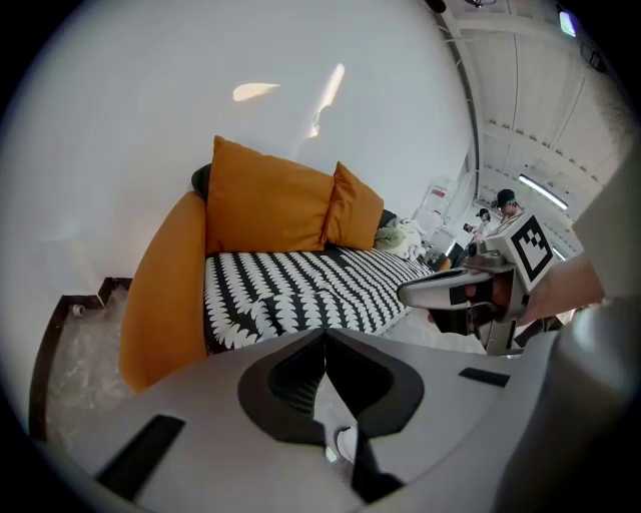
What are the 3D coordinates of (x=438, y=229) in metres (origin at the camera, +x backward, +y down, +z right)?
(-1.495, -0.286, 1.352)

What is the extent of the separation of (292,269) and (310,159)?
21.00 inches

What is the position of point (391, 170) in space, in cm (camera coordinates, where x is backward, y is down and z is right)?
(-99.6, -63.1, 52.1)

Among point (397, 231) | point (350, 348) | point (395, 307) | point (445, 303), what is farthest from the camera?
point (397, 231)

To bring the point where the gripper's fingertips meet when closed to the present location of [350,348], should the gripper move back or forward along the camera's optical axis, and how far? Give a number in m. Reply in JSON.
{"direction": "back", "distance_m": 0.033}

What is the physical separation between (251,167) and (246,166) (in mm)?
16

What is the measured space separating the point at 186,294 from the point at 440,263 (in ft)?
4.766

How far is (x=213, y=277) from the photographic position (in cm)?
36.9

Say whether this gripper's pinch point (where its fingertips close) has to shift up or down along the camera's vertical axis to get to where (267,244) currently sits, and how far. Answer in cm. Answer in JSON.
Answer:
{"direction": "up", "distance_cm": 8.9}

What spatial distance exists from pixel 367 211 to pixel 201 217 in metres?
0.734

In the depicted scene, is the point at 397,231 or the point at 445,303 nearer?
the point at 445,303

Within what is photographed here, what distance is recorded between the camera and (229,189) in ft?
1.307

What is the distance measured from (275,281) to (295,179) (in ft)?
1.173

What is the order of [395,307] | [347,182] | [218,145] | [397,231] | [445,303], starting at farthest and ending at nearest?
[397,231]
[347,182]
[395,307]
[218,145]
[445,303]

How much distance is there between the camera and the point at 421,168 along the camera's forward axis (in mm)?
1193

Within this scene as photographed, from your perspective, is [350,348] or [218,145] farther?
[218,145]

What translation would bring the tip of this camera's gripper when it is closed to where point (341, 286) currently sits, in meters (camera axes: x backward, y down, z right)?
(-0.404, 0.056, 0.059)

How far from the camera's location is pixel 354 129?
2.212 feet

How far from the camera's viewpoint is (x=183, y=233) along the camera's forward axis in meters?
0.244

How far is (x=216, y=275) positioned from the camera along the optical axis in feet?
1.244

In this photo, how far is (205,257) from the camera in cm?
43.1

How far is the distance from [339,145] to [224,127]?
543 mm

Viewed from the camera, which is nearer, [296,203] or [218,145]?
[218,145]

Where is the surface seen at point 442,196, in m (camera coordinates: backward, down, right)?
(-1.329, -0.627, 1.306)

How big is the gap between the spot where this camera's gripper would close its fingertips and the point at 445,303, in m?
0.121

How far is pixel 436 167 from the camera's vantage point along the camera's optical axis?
1.342 m

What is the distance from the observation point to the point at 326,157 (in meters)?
0.696
